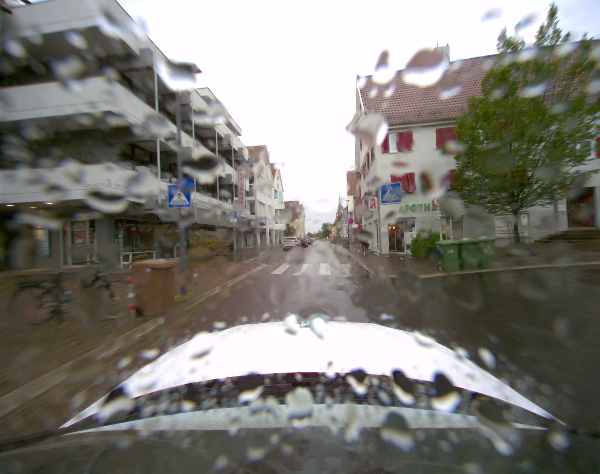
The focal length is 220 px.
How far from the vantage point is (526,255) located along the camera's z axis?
967 centimetres

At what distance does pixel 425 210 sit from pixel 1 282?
19.3 m

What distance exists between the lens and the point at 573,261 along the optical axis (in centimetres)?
711

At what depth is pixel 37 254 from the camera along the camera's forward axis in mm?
11128

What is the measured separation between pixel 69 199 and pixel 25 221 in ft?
15.5

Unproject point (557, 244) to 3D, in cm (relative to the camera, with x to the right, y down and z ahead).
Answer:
(1286, 42, 1142)

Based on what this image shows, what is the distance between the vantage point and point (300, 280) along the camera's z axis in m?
7.89

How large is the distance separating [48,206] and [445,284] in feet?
57.4

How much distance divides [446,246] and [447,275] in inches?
38.5

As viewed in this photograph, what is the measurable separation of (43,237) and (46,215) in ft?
3.57

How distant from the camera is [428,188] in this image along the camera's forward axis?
45.2 feet

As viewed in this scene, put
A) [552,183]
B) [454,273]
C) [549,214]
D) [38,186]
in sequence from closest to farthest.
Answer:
[454,273] → [38,186] → [552,183] → [549,214]

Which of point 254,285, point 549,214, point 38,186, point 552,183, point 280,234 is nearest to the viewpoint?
point 254,285

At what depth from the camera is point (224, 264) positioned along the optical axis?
508 inches

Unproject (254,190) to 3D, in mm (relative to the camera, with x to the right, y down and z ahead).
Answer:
(-5751, -5141, 25724)

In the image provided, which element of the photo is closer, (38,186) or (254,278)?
(254,278)

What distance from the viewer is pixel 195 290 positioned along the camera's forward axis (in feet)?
20.2

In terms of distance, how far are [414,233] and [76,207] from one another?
1840 cm

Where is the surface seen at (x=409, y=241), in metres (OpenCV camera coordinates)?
(6.71, 0.36, 14.33)

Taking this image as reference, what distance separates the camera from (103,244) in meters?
10.8

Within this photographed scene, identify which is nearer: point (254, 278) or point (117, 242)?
point (254, 278)

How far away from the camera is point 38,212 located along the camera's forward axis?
1121 centimetres

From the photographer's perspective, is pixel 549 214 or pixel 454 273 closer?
pixel 454 273
